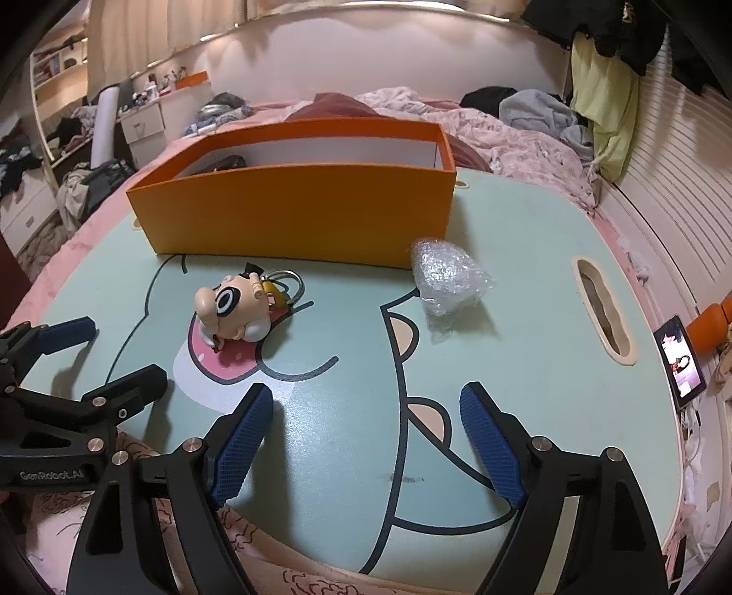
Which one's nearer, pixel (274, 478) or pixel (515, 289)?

pixel (274, 478)

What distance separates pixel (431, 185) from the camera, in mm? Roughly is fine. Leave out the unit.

126

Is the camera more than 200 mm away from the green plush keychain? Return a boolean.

Not in this picture

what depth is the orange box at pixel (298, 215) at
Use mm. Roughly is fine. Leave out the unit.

151

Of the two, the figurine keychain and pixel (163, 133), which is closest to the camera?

figurine keychain

